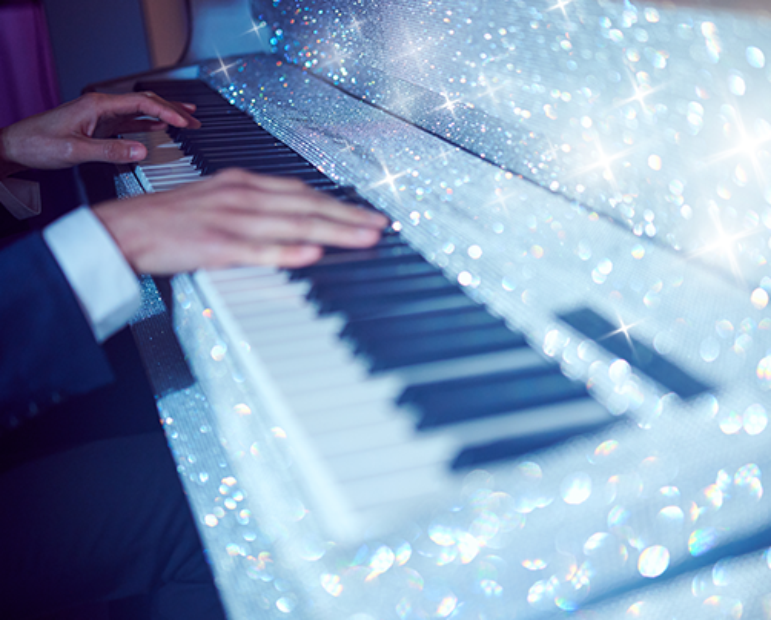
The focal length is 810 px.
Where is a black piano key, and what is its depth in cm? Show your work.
Pixel: (489, 395)
Edge pixels: (400, 402), (581, 384)
Apparent size = √((581 - 400)² + (402 - 384)²) = 182 px
True size ≈ 8.9 cm
Depth = focal length · true size / apparent size = 810 · 8.9 / 182 = 39.6 cm
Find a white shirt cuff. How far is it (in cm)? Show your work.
Pixel: (94, 270)
Edge pixels: (66, 215), (122, 327)
Apparent size = √((122 - 66)² + (327 - 215)²) = 125 px
True size ≈ 7.5 cm
Depth = focal length · true size / apparent size = 810 · 7.5 / 125 = 48.6 cm
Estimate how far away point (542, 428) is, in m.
0.383
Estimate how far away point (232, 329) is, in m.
0.458
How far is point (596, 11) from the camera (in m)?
0.492
